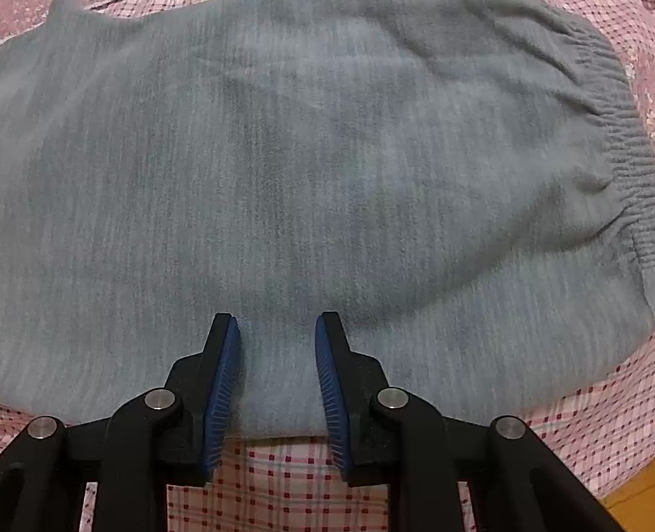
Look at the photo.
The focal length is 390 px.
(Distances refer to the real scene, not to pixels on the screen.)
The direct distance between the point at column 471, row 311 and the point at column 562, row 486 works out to 5.9 centimeters.
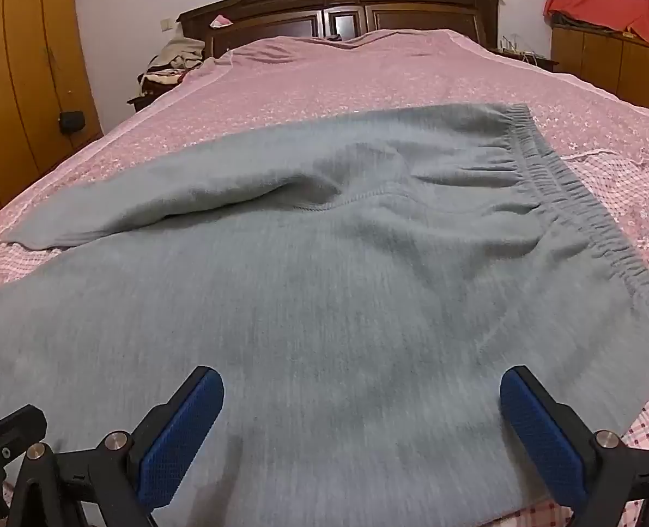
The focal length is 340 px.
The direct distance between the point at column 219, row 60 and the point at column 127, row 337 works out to 181.0 centimeters.
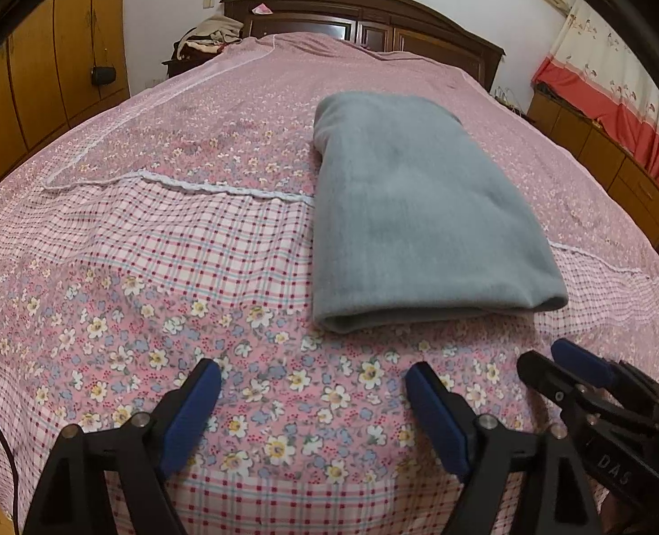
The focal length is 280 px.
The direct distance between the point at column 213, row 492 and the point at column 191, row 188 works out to 17.8 centimeters.
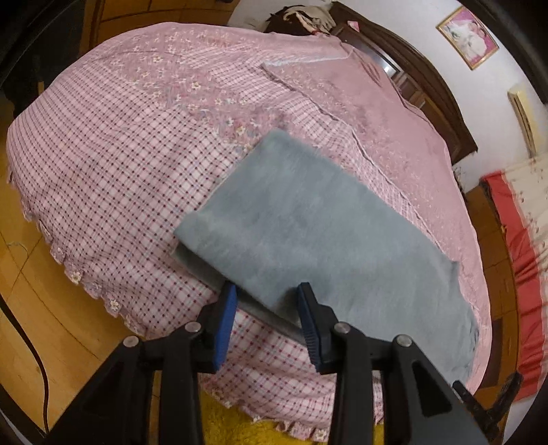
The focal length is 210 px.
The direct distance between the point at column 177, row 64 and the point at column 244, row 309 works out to 26.1 centimeters.
